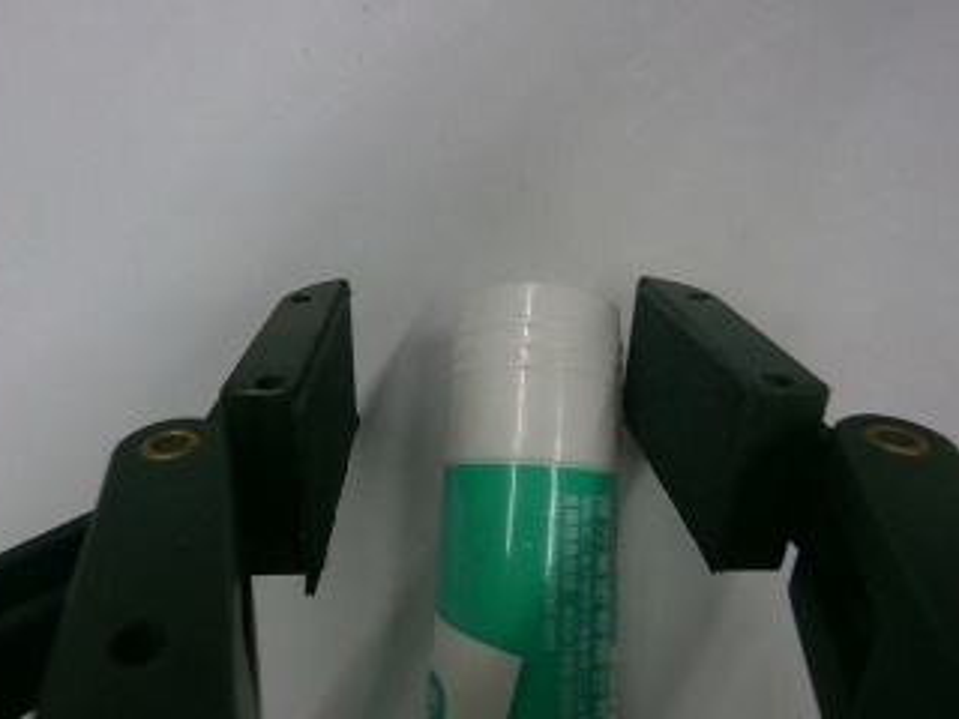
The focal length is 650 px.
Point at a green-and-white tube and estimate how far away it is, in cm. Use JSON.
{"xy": [528, 594], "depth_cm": 8.3}
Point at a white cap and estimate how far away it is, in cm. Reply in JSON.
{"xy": [537, 331], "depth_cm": 9.4}
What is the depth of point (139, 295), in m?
0.124
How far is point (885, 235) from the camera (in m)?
0.118
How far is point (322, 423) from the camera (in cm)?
8.2
